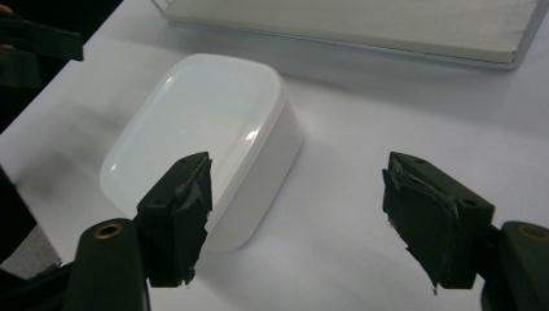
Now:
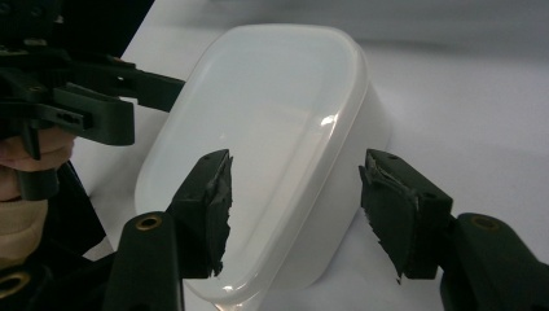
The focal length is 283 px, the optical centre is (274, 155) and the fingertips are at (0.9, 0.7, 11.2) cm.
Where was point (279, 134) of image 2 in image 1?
[222, 134]
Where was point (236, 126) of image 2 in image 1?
[191, 127]
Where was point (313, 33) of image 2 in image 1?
[251, 66]
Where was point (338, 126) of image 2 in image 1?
[261, 131]
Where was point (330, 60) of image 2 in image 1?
[260, 87]
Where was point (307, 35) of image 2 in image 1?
[246, 68]
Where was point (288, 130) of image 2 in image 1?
[228, 132]
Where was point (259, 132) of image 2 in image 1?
[208, 133]
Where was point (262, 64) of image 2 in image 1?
[213, 84]
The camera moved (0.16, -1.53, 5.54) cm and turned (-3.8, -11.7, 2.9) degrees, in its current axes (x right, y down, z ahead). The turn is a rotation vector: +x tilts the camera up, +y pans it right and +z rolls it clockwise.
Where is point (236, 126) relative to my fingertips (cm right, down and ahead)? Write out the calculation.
Same point in image 1: (191, 127)
Lens distortion: small
Without the rotation = (191, 127) rotated by (3.8, 11.7, -2.9) degrees = (249, 112)
Disparity in y = 112 − 126 = -14 px
Pixels from centre = 112 − 155 = -43 px
Depth = (focal length × move down − pixels from centre × move ahead) ÷ disparity = (283 × (-1.53) − (-43) × 5.54) ÷ (-14) = (-432.99 − (-238.22)) ÷ (-14) = -194.77 ÷ (-14) = 13.9 cm
Right of the camera = (x − centre x) × depth ÷ focal length = (236 − 274) × 13.9 ÷ 283 = -1.9 cm
Down from the camera = (y − centre y) × depth ÷ focal length = (126 − 155) × 13.9 ÷ 283 = -1.4 cm
Offset = (right, down, depth) − fingertips = (-1.9, -1.4, 13.9) − (0.9, 0.7, 11.2) = (-2.8, -2.1, 2.7) cm
Between the fingers? no
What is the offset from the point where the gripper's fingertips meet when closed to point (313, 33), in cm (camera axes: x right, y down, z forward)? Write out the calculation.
Same point in image 1: (251, 66)
Lens distortion: small, but the shift is too small to rely on once the turn is undone
Depth ≈ 12.6 cm
Right of the camera = (x − centre x) × depth ÷ focal length = (313 − 274) × 12.6 ÷ 283 = 1.7 cm
Down from the camera = (y − centre y) × depth ÷ focal length = (33 − 155) × 12.6 ÷ 283 = -5.4 cm
Offset = (right, down, depth) − fingertips = (1.7, -5.4, 12.6) − (0.9, 0.7, 11.2) = (0.8, -6.1, 1.4) cm
Between the fingers? no
